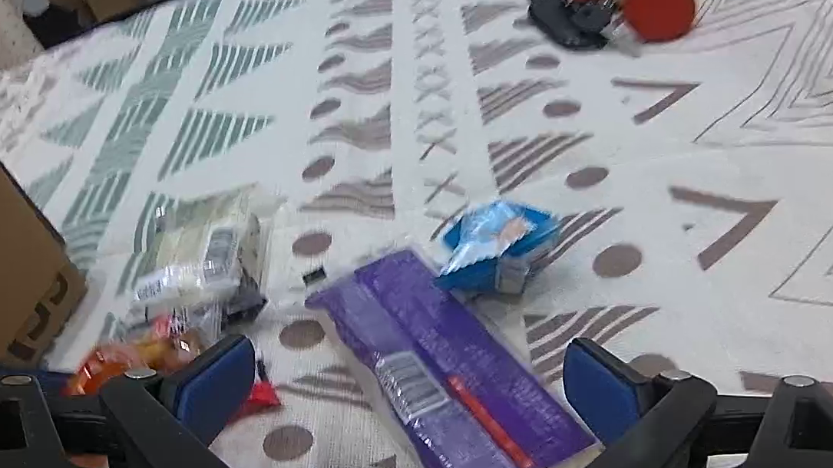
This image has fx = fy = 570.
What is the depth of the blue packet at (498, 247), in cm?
19.8
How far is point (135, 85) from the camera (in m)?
0.440
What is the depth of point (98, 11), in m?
1.840
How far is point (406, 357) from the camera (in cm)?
16.9
